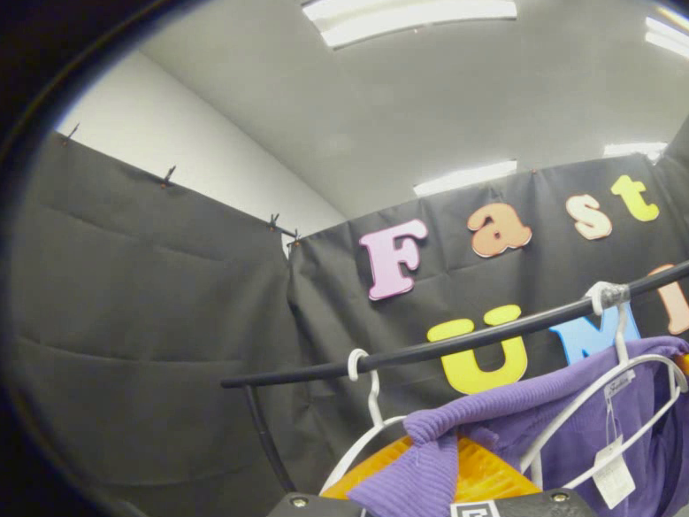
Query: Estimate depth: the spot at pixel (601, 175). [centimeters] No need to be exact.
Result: 85 cm or so.
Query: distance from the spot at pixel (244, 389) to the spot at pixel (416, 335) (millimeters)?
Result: Just about 707 mm.
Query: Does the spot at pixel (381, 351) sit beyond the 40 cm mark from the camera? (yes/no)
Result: yes
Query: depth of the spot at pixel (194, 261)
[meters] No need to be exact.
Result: That's 0.90 m.
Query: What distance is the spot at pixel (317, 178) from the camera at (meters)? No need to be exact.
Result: It's roughly 2.73 m from the lens.
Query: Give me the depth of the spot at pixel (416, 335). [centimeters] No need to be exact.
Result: It's about 91 cm away.
